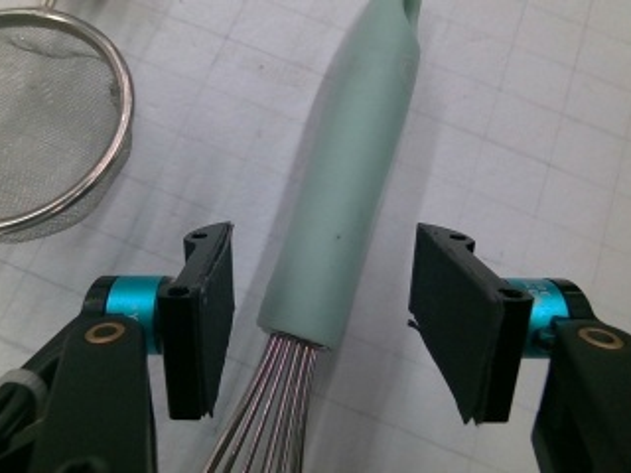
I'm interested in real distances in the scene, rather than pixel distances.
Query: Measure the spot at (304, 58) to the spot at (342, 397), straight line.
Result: 11.3cm
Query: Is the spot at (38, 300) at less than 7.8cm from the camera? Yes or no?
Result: No
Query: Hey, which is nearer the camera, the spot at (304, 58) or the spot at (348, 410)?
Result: The spot at (348, 410)
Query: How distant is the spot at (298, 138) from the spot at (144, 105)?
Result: 5.3cm
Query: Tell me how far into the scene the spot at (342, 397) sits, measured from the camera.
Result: 12.8cm
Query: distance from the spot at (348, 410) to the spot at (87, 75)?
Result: 13.6cm
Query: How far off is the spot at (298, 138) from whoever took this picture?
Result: 14.3cm
